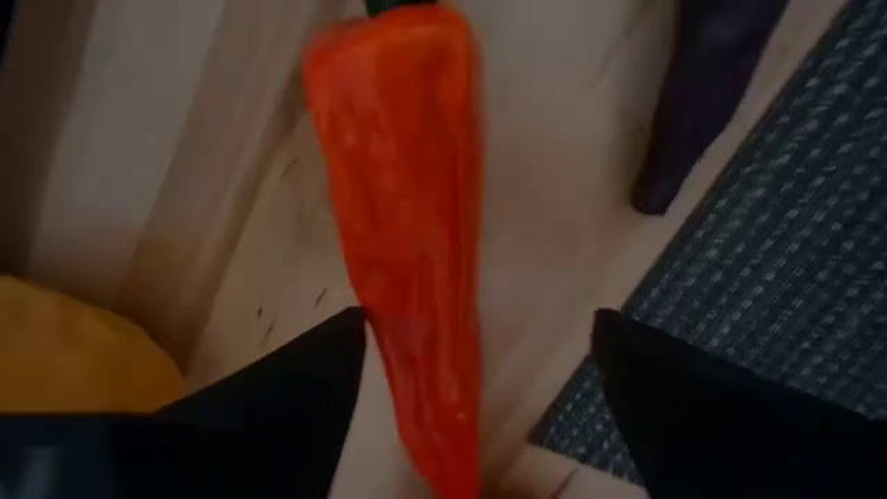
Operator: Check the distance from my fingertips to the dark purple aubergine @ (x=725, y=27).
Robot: I estimate 81 mm.
